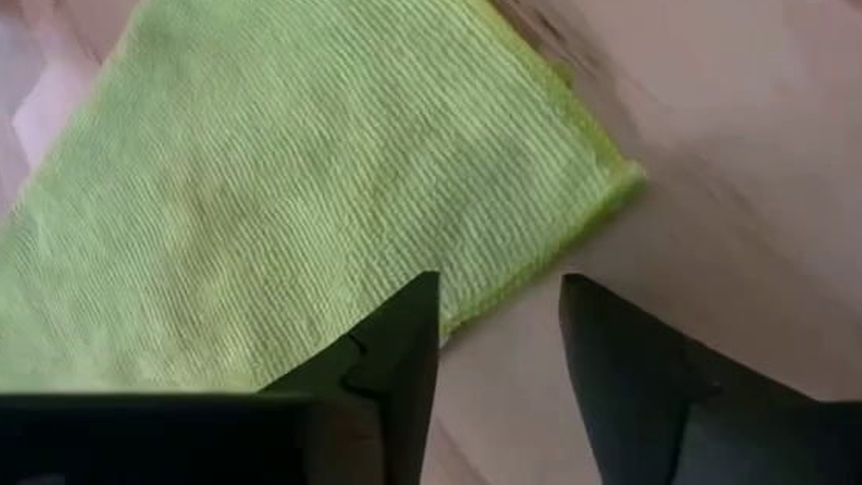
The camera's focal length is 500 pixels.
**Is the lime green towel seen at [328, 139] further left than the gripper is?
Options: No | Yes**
Yes

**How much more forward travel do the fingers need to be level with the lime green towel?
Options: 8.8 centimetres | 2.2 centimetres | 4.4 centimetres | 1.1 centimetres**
4.4 centimetres

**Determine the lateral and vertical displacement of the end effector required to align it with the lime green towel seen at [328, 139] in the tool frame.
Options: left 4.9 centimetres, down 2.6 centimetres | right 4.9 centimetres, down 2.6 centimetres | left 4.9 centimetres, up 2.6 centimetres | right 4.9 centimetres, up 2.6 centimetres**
left 4.9 centimetres, up 2.6 centimetres

